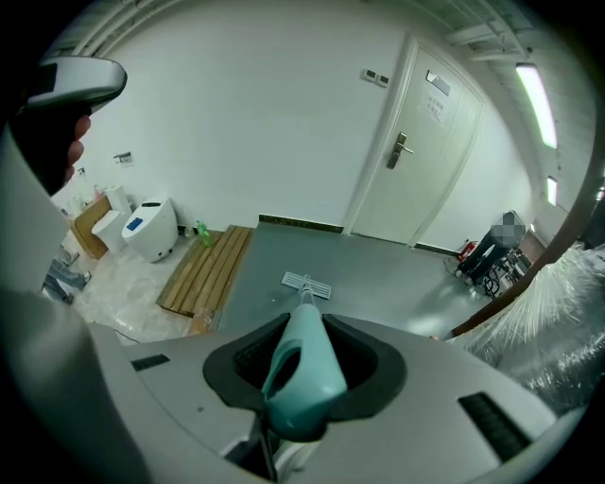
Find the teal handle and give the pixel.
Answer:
[301, 373]

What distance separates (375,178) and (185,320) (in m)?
2.361

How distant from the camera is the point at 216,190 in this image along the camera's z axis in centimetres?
142.5

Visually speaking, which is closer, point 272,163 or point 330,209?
point 272,163

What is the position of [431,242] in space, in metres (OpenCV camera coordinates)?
(2.154, -0.010, 1.949)

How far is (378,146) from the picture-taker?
113.7 cm

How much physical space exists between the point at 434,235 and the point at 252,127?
2.870 meters

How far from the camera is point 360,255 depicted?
5.222ft

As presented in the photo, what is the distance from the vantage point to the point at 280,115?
992mm

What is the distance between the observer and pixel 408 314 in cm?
110.7

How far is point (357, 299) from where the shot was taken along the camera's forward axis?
116.1 cm

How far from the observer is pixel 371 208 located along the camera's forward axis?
5.312ft

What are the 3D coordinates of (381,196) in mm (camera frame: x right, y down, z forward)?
(903, -549, 1510)

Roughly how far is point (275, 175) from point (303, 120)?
58.3 centimetres

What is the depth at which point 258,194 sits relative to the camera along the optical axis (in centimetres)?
148.6

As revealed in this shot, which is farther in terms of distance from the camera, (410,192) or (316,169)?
(410,192)

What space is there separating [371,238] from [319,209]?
0.879 metres

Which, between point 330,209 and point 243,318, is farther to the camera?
point 330,209
